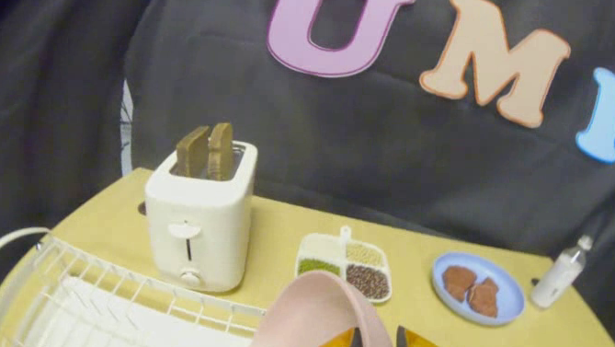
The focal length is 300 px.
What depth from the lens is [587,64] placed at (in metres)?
0.500

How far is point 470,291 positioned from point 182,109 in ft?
2.723

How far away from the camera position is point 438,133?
66.5 cm

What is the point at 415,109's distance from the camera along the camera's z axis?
661mm

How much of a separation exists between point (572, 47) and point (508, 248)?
0.706 metres

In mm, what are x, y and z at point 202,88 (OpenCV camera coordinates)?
(-282, -255, 727)

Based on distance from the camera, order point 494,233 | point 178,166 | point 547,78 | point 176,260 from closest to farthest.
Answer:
point 176,260
point 178,166
point 547,78
point 494,233

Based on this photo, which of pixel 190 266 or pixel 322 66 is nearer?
pixel 190 266

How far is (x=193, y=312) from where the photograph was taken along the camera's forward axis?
0.318 meters

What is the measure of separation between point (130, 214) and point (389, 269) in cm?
49.4

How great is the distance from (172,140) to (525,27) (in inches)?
38.63

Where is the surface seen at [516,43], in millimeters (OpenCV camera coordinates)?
(472, -400, 549)

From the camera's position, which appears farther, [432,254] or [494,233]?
[494,233]

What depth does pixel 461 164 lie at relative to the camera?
674mm

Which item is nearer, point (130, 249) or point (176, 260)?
point (176, 260)

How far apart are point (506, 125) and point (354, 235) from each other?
1.592 ft

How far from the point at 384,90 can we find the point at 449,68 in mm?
167

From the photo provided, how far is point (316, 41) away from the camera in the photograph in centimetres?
65.7

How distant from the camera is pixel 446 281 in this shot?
1.508 feet

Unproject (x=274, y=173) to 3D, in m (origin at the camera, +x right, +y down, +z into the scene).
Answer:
(-0.086, -0.002, 0.778)

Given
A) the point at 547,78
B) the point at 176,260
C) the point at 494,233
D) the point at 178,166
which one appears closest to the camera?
the point at 176,260

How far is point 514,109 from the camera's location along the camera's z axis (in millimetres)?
602

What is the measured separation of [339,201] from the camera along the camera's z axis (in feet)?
2.526
